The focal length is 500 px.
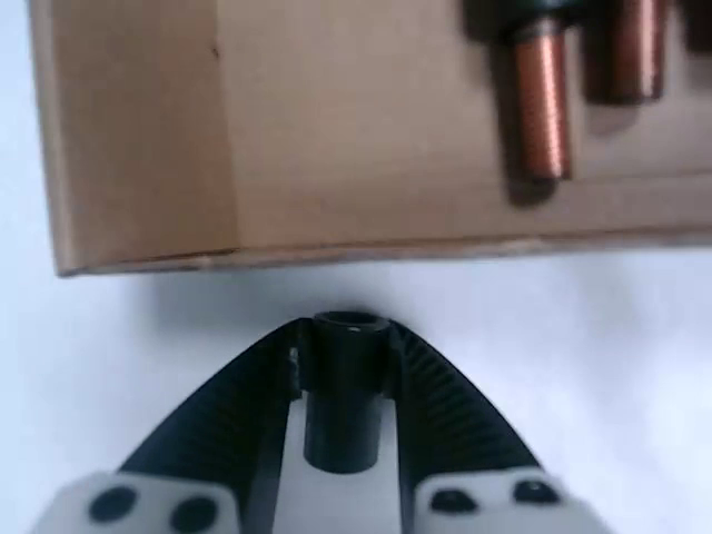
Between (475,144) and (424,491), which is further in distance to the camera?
(475,144)

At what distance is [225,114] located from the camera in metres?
0.15

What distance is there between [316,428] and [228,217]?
0.07m

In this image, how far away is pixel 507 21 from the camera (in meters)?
0.12

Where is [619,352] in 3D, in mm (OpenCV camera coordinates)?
(65, 22, 130)

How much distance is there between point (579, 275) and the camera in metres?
0.13

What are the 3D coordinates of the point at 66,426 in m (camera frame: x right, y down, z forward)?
(-0.108, 0.057, 0.181)

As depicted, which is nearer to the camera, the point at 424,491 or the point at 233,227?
the point at 424,491

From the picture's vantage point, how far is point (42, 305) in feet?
0.58

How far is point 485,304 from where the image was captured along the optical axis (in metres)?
0.14

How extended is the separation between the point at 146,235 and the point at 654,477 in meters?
0.14

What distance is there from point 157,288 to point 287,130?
67mm

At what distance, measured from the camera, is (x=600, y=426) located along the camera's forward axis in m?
0.13

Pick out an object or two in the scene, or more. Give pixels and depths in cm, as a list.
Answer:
- black sleeve (344, 399): 12.7 cm
- cardboard box (146, 146): 12.0 cm

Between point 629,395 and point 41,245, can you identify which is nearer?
point 629,395

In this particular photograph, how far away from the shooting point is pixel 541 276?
13.3cm

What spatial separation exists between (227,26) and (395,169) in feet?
0.21

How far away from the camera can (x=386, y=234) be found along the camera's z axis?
143 millimetres
